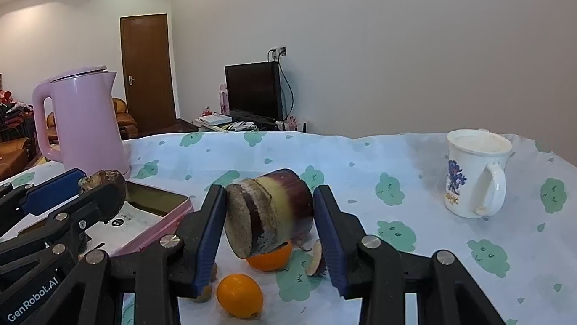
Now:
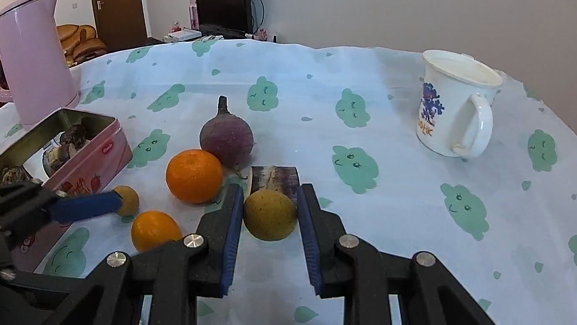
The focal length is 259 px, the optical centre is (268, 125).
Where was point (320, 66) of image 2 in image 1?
[359, 155]
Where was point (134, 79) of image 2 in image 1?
[188, 162]
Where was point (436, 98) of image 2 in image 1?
[459, 172]
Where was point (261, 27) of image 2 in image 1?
[291, 115]
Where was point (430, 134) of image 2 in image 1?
[456, 203]
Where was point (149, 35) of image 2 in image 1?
[178, 116]
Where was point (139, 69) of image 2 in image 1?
[193, 153]
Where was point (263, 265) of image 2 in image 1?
[332, 314]
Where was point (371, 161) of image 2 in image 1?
[409, 230]
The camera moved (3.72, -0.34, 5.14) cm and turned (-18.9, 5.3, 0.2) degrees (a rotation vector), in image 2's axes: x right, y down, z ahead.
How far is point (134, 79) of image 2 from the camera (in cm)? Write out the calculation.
In image 1: (188, 162)
Lens distortion: too large to triangulate
Depth ~ 39.9 cm
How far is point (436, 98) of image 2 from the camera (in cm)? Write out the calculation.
In image 1: (459, 172)
Lens distortion: too large to triangulate
Depth ~ 22.0 cm
